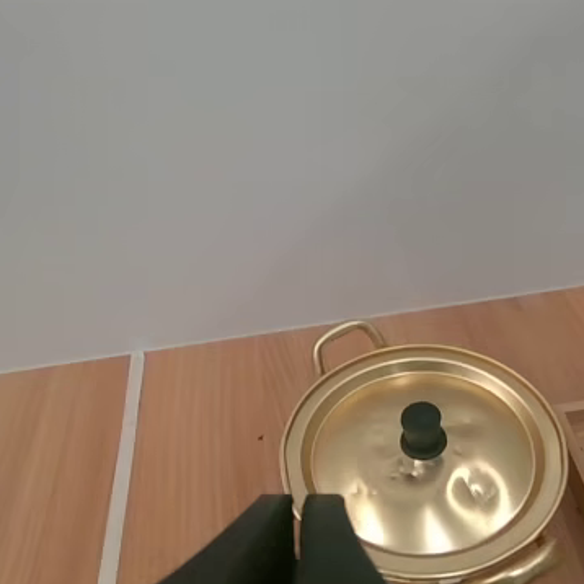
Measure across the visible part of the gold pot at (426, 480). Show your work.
True span: about 16.6 cm
Edge pixels: (289, 425), (560, 503)
Span in pixels = sqrt((560 - 289)^2 + (503 - 425)^2) = 282 px
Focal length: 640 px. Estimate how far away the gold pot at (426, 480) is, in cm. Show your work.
Depth = focal length * true span / span in pixels = 640 * 16.6 / 282 = 37.7 cm
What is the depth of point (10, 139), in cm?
41.5
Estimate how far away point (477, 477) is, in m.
0.362
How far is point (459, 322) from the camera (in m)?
0.558
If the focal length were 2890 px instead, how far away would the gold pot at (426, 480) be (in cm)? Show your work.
Depth = focal length * true span / span in pixels = 2890 * 16.6 / 282 = 170.1 cm
